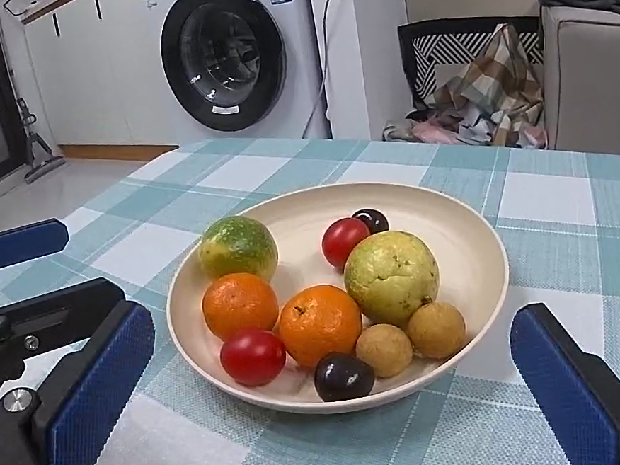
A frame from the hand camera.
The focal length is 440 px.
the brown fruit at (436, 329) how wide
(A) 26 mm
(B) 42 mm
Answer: A
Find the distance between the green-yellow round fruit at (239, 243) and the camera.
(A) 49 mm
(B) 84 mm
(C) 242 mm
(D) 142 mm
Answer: C
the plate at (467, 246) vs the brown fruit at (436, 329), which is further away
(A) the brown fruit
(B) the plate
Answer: B
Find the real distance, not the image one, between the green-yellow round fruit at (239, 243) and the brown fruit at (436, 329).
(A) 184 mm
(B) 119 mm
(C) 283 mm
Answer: B
